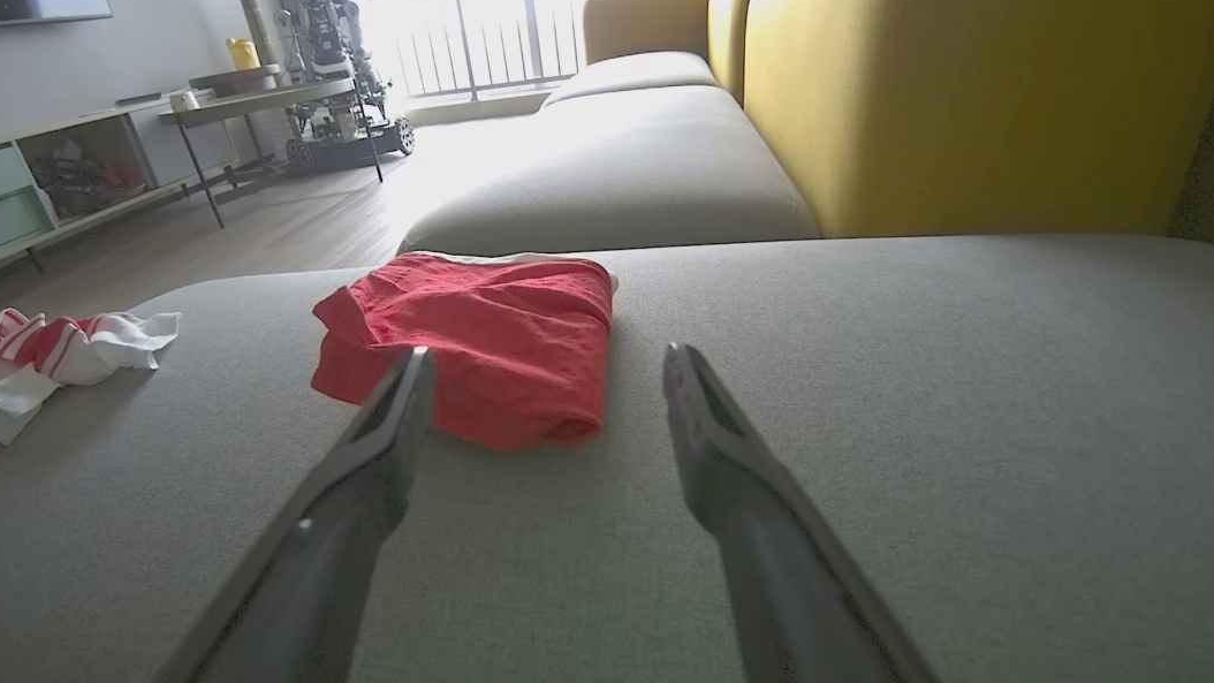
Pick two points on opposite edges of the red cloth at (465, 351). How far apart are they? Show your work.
Actual span ≈ 14.8 cm
Edges: (321, 346), (605, 357)
Span in pixels = √((605 − 321)² + (357 − 346)²) = 284 px
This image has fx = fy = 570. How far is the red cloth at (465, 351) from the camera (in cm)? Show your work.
Depth = focal length × actual span ÷ span in pixels = 570 × 14.8 ÷ 284 = 29.7 cm
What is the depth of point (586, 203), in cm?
74.0
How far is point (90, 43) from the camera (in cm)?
235.6
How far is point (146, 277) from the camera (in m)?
1.79
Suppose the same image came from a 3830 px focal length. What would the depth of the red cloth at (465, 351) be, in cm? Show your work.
Depth = focal length × actual span ÷ span in pixels = 3830 × 14.8 ÷ 284 = 199.6 cm
